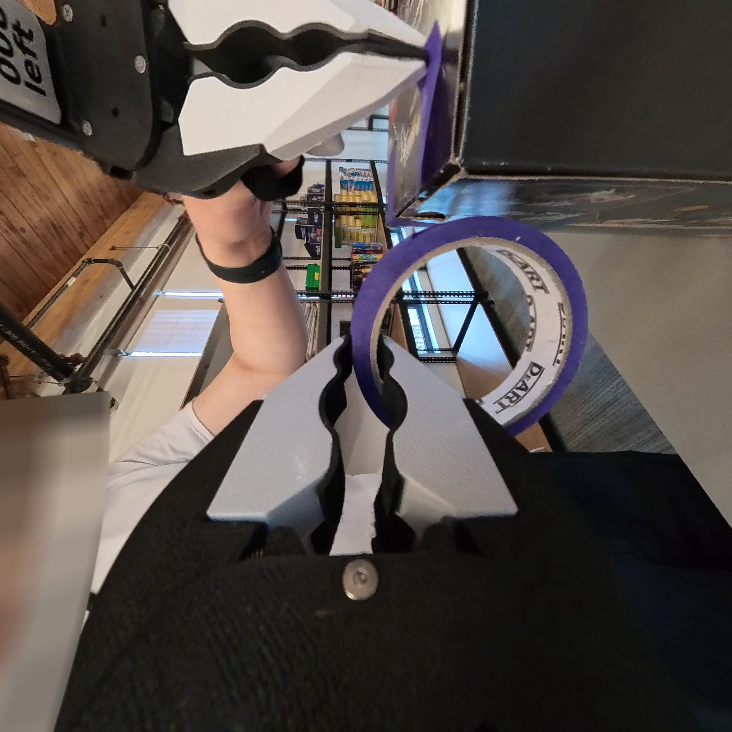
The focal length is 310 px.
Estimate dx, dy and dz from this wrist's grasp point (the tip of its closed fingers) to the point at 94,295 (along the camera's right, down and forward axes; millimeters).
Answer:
(-2339, -596, 2493)

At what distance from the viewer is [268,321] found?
1.072 feet

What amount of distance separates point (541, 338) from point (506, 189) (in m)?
0.07

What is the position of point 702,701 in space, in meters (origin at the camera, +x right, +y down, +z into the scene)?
(0.227, 0.226, 0.207)

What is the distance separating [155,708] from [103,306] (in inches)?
141.16

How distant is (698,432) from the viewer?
0.26 m

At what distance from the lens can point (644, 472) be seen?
35.6 centimetres

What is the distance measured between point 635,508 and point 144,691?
0.44 metres

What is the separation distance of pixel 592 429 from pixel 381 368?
1.51 meters

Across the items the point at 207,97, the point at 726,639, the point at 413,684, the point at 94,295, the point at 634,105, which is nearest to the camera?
the point at 413,684

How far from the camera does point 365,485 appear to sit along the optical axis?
1.261 feet

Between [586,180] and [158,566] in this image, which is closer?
[158,566]

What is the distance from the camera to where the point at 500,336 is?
1.88 meters

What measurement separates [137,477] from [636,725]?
440 mm

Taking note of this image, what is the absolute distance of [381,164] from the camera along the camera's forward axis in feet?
15.00

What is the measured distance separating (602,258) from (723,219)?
0.598 feet

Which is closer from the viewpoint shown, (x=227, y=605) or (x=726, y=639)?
(x=227, y=605)

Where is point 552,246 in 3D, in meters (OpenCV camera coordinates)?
(0.070, -0.044, 0.114)

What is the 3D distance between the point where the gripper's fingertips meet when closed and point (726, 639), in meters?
0.36

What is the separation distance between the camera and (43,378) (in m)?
2.08

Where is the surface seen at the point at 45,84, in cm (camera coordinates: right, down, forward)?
(-13.9, -12.3, 13.3)

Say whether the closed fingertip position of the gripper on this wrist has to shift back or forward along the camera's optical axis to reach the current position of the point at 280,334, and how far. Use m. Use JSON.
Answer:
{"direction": "forward", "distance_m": 0.193}

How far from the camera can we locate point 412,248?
0.11m

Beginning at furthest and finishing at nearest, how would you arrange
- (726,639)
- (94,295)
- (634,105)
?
(94,295), (726,639), (634,105)

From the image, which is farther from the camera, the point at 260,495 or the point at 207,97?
the point at 207,97

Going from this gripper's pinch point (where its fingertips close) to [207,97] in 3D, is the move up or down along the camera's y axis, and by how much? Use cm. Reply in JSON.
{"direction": "up", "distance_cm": 9.3}

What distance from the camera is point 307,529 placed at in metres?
0.07
